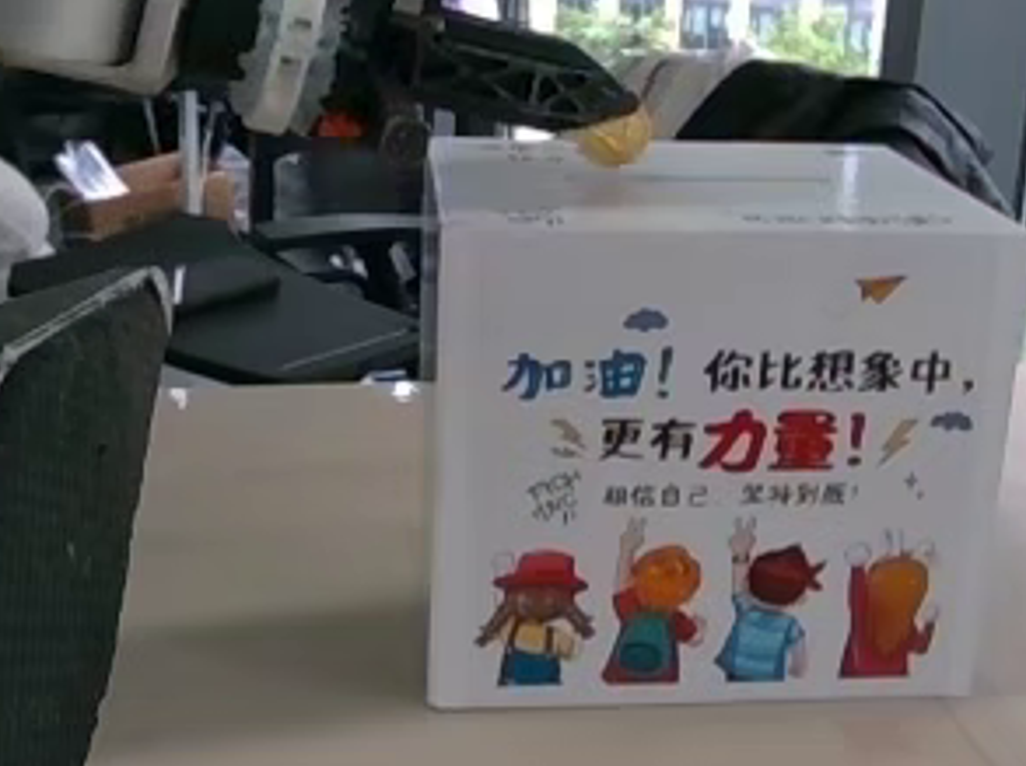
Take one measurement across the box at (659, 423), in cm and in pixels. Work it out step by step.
Physical size ≈ 16.0 cm
Edge pixels: (432, 423), (1006, 423)
Size in pixels = 1006 - 432 = 574 px
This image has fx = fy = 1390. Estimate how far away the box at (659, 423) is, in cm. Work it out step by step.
Distance = focal length * physical size / size in pixels = 1390 * 16.0 / 574 = 38.7 cm
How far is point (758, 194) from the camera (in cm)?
41.0
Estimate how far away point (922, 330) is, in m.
0.378
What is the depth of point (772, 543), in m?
0.382
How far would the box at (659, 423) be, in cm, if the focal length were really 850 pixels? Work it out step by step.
Distance = focal length * physical size / size in pixels = 850 * 16.0 / 574 = 23.7 cm
